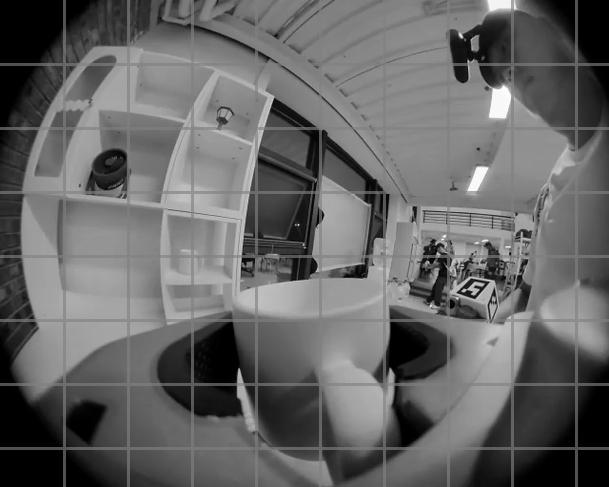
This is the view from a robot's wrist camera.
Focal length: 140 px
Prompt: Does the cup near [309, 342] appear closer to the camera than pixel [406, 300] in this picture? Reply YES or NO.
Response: YES

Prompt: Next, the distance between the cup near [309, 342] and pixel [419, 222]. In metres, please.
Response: 8.33 m

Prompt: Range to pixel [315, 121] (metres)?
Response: 1.45 m

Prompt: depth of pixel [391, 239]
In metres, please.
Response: 3.27 m

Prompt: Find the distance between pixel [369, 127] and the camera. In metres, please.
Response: 1.67 m

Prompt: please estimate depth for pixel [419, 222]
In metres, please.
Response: 6.12 m

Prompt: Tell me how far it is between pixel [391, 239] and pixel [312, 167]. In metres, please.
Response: 2.73 m

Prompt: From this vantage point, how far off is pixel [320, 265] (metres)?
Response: 1.96 m

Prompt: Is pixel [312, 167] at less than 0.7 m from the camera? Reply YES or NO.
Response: NO

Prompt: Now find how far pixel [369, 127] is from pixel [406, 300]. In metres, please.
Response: 3.54 m

